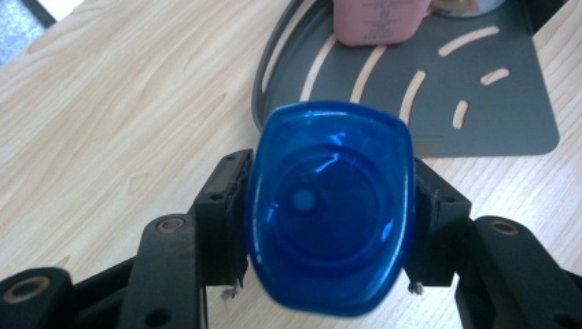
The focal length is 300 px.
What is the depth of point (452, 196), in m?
0.078
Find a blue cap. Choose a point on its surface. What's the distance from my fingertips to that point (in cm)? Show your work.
Where the fingertips would meet: pixel (316, 184), depth ≈ 11.4 cm
Blue cap: pixel (330, 218), depth ≈ 8.2 cm
Ahead = object depth − fingertip depth = 8.2 − 11.4 = -3.2 cm
Right of the fingertips ≈ 0.1 cm
Down from the fingertips ≈ 0.7 cm
Total distance = √(ahead² + right² + down²) = √((-3.2)² + 0.1² + 0.7²) = 3.3 cm
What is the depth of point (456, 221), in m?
0.077
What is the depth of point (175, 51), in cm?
27.0
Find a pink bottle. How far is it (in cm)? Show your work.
Location: (372, 22)
Opposite edges: (334, 22), (419, 22)
Span in the image = 419 − 334 = 85 px
Real span ≈ 6.3 cm
Distance = focal length × real span ÷ span in the image = 300 × 6.3 ÷ 85 = 22.2 cm
